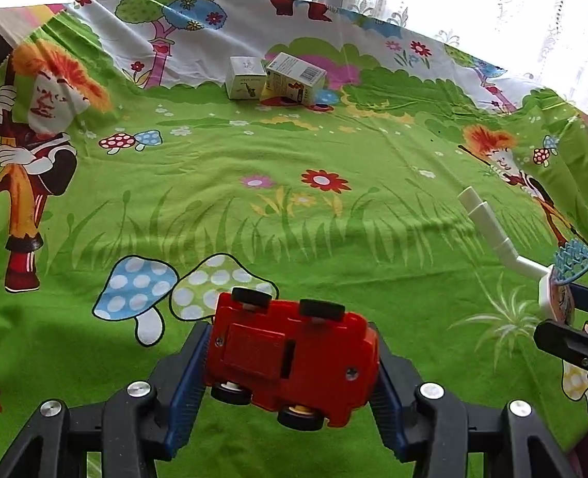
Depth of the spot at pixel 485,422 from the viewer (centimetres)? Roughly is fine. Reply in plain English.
The spot at pixel 485,422 sits 6 centimetres from the camera.
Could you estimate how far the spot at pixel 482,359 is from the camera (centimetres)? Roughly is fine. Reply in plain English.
The camera sees the spot at pixel 482,359 at a depth of 17 centimetres.
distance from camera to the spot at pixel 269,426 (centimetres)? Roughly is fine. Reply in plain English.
The estimated depth of the spot at pixel 269,426 from the camera is 13 centimetres.
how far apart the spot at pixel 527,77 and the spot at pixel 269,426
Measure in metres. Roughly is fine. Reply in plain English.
Measured in 3D, the distance from the spot at pixel 527,77 to the spot at pixel 269,426 is 0.78 metres.
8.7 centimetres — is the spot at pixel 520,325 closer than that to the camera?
no
